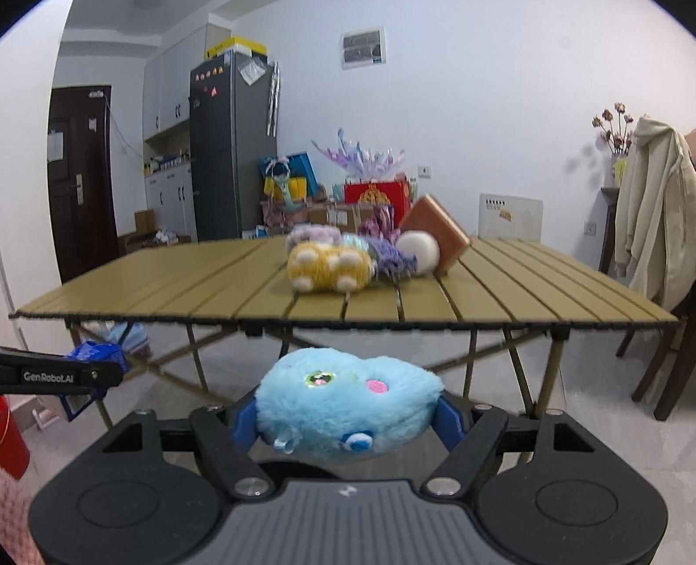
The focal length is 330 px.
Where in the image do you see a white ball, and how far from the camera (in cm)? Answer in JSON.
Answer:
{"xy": [419, 252], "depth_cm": 42.9}

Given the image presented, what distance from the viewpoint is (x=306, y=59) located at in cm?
223.4

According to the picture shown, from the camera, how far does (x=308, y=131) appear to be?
2.422 meters

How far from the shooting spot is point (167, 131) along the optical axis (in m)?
2.777

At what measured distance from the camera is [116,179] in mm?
2762

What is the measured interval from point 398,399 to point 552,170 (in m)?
2.218

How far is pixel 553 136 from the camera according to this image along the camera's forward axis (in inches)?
65.13

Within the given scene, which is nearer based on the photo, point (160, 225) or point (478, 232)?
point (478, 232)

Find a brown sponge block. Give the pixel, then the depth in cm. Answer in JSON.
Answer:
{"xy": [441, 230], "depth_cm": 43.7}

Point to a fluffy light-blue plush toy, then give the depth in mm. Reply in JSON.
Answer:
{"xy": [344, 410], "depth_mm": 103}

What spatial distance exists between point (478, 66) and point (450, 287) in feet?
6.988

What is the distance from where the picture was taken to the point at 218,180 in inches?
89.48

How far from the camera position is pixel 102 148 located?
2.519 metres

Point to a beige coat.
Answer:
[656, 212]

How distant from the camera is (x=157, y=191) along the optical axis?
302.5cm

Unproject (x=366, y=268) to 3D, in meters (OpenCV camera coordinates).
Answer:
(0.021, -0.016, 0.376)

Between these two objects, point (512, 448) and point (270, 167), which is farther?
point (270, 167)

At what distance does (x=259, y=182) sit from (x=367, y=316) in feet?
7.769

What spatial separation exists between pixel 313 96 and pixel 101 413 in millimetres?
2547

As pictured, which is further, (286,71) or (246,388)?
(286,71)

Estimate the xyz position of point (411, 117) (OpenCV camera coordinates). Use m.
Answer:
(0.438, -1.167, 2.059)
